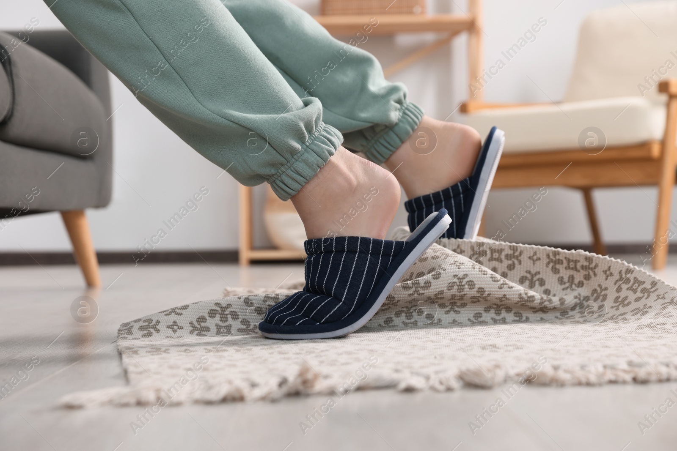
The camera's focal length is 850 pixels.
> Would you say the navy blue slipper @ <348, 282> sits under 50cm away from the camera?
no
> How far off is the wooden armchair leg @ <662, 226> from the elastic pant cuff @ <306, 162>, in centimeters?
roughly 126.9cm
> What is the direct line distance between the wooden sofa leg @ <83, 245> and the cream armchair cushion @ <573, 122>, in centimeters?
roughly 115.2cm
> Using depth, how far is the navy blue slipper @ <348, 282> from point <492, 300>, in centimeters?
roughly 20.2cm
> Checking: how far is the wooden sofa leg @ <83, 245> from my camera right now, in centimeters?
roughly 174.7cm
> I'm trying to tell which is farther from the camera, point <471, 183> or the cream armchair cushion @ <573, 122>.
the cream armchair cushion @ <573, 122>
